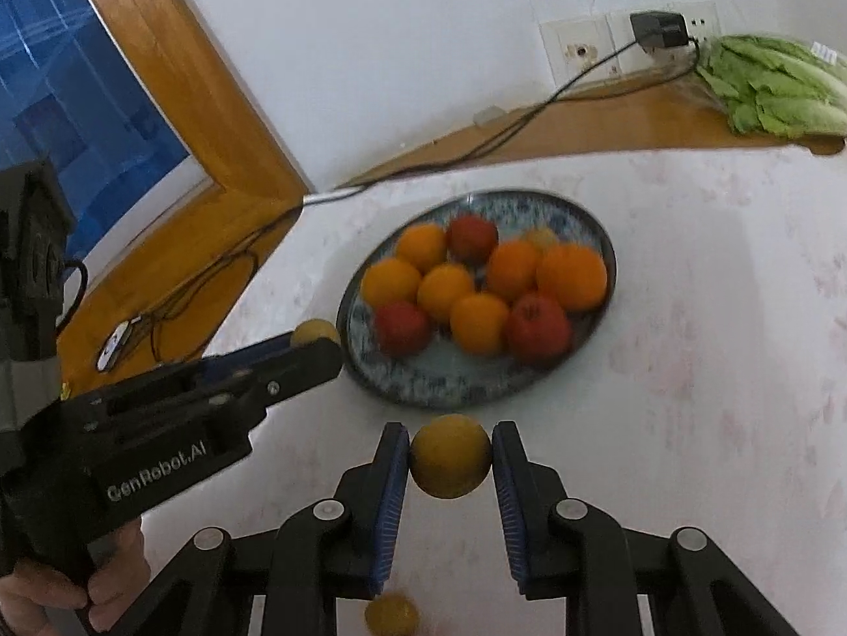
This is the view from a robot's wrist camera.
Q1. To slide the red fruit at (536, 326) until it touches the small yellow fruit at (392, 618), which way, right or left, must the red fruit at (536, 326) be pushed as seen in the image?
A1. Left.

Q2. To push the red fruit at (536, 326) away from the small yellow fruit at (392, 618), should I put my hand on the left or right side of the red fruit at (536, 326), as seen from the camera?
A2. Left.

